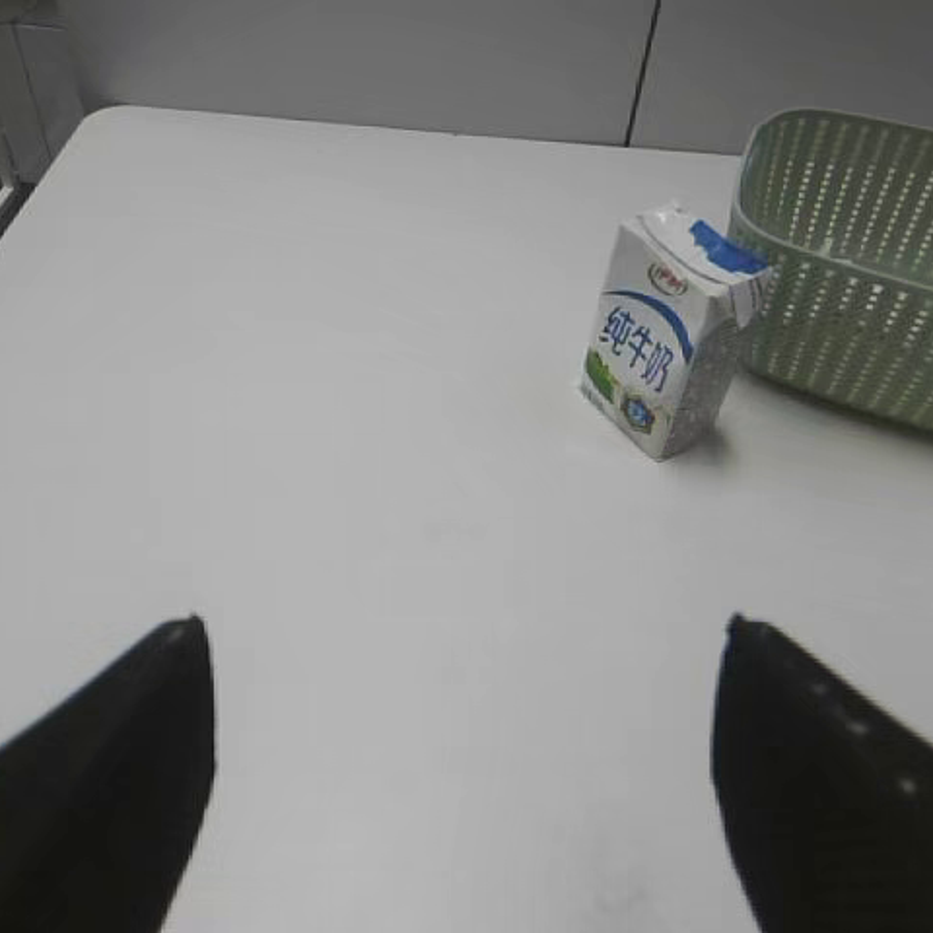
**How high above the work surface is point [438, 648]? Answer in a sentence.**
Relative to the work surface, the height of point [438, 648] is 0 mm.

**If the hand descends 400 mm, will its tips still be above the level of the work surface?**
No

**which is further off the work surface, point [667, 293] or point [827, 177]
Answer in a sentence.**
The one that's higher is point [667, 293].

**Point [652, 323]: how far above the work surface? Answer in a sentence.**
Relative to the work surface, the height of point [652, 323] is 70 mm.

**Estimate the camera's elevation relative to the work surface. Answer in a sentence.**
The camera is 348 mm above the work surface.

